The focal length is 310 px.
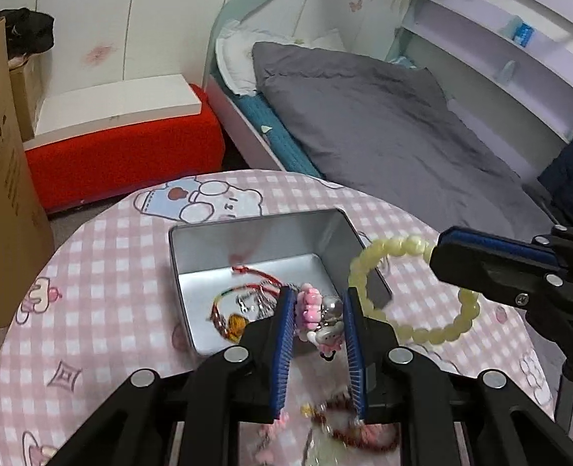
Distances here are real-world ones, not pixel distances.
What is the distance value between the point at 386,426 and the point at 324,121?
870 mm

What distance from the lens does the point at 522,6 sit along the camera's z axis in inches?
34.92

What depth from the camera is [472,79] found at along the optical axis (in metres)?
1.303

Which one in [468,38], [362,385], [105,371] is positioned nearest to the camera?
[362,385]

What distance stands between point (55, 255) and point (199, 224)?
0.156 meters

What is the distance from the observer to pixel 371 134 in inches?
36.74

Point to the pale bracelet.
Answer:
[410, 287]

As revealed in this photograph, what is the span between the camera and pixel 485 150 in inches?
44.51

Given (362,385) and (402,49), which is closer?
(362,385)

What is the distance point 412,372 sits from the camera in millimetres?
69

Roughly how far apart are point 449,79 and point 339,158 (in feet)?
3.900

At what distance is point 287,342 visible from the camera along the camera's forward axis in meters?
0.094

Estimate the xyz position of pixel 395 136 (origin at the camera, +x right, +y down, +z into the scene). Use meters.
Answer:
(0.362, -0.326, 0.964)

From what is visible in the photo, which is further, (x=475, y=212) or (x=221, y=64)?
(x=221, y=64)

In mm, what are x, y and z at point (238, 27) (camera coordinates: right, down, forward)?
(-227, -861, 1100)

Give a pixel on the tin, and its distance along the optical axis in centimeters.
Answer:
(262,257), 27.4 centimeters

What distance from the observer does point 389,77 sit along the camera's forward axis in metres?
1.246

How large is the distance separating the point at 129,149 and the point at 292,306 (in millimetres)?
1039

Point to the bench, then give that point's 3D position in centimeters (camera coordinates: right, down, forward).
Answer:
(121, 148), at (-56.9, -27.6, 92.1)

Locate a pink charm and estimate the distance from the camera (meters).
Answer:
(317, 317), 0.114 meters

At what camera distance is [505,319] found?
304 mm
